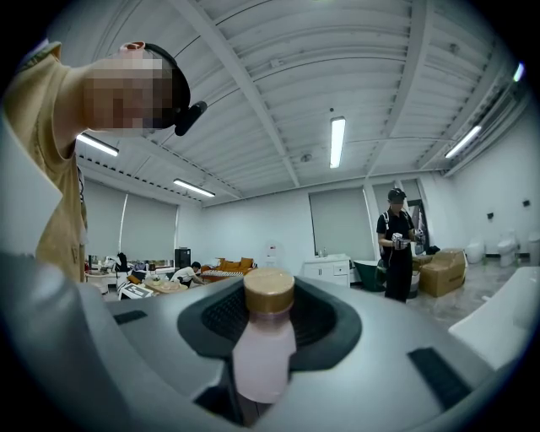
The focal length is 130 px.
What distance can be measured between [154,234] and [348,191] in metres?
5.745

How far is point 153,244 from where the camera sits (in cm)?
297.4

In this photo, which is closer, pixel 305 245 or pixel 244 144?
pixel 244 144

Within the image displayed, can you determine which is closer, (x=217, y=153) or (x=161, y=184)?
(x=217, y=153)

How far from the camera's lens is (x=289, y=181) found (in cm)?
344.3

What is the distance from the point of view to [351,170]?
2.847 metres

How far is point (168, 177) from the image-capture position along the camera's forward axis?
2.679 m

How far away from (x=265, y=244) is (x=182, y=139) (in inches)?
120.83

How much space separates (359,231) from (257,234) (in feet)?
8.994

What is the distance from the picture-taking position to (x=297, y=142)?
1985 mm

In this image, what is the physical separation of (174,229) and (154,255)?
3.393ft

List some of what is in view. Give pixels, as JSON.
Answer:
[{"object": "pale pink plastic bottle", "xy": [262, 359]}]

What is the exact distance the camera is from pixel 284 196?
11.983 feet

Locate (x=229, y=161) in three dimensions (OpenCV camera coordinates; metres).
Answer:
(-0.814, -1.066, 2.417)

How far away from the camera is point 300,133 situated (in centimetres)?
179.8

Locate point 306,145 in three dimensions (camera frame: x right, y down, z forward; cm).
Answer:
(65.6, -122.5, 207.1)

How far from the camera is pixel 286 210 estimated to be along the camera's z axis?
3.546 m

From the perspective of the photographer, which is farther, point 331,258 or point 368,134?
point 331,258
